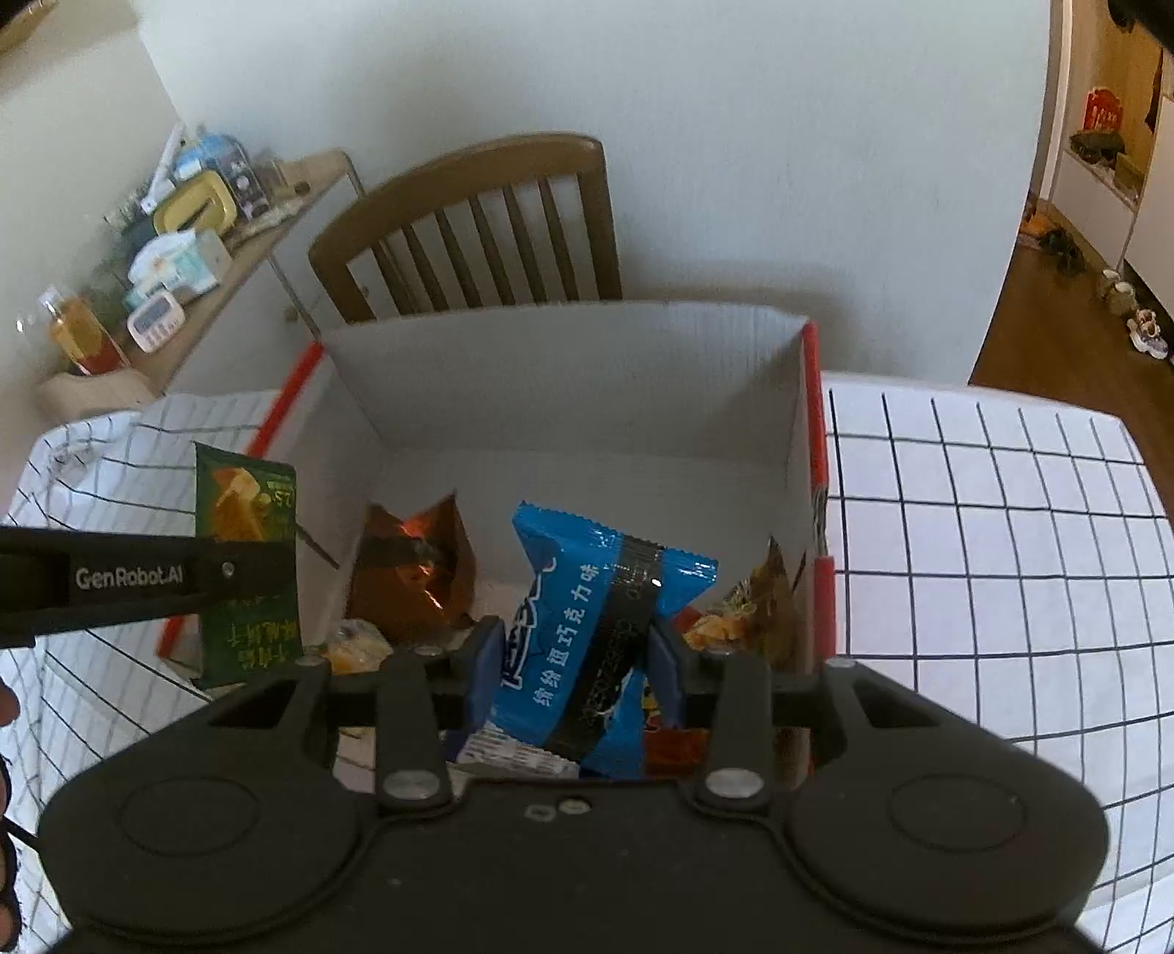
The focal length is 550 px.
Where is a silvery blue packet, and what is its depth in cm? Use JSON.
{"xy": [572, 677], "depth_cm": 13.7}
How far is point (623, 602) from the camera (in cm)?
14.0
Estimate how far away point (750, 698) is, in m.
0.078
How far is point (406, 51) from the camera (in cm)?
64.1
